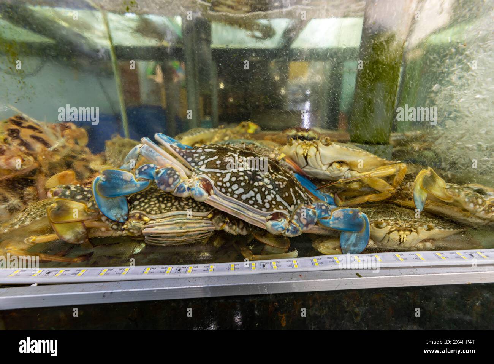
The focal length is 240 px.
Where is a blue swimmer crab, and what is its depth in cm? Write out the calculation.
Position in the image: (230, 190)
Edges: (102, 171), (367, 220)
Span in pixels = √((367 − 102)² + (220 − 171)²) = 269 px
Real span ≈ 20.0 cm
Depth = focal length × real span / span in pixels = 240 × 20.0 / 269 = 17.8 cm
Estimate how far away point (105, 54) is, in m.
0.218
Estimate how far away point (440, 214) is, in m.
0.213
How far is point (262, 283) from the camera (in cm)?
14.8
